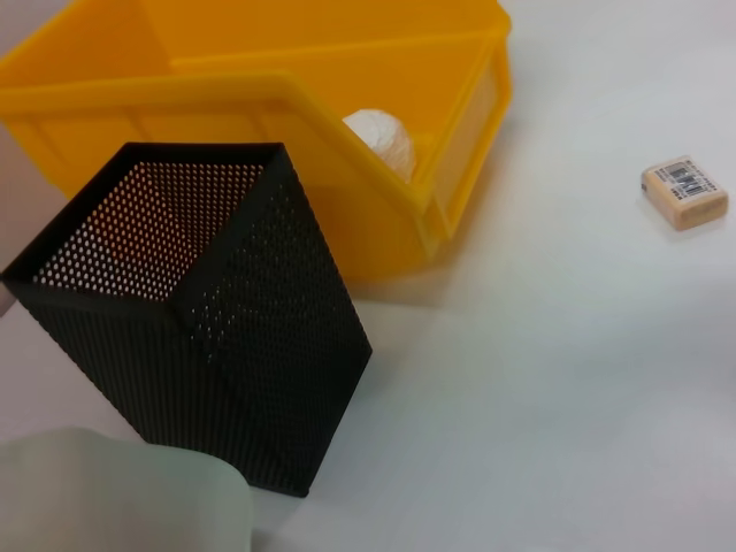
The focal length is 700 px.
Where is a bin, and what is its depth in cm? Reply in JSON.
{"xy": [288, 104], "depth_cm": 25.1}
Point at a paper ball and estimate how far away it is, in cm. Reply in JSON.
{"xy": [380, 138], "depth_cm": 33.6}
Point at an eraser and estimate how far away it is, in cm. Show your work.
Position in the image: (684, 193)
Edge pixels: (658, 165), (710, 221)
Size in pixels = sqrt((710 - 658)^2 + (221 - 165)^2) = 76 px
Actual size ≈ 3.4 cm
Depth = focal length * actual size / size in pixels = 700 * 3.4 / 76 = 31.3 cm
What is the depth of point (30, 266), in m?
0.229
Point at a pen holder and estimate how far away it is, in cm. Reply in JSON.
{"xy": [196, 345], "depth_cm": 20.2}
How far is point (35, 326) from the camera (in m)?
0.389
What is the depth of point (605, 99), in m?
0.382
